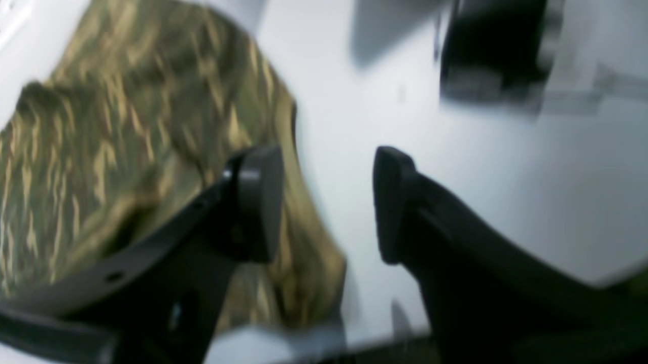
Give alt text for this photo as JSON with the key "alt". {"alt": "Two dark gripper fingers above a dark patterned cloth on a white surface"}
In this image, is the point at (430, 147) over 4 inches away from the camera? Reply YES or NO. YES
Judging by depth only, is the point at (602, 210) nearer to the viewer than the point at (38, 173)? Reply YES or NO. YES
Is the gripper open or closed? The gripper is open.
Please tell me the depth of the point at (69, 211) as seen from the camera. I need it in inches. around 12.4 inches
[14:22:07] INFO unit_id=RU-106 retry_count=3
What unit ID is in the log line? RU-106
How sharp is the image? Blurry and low in detail
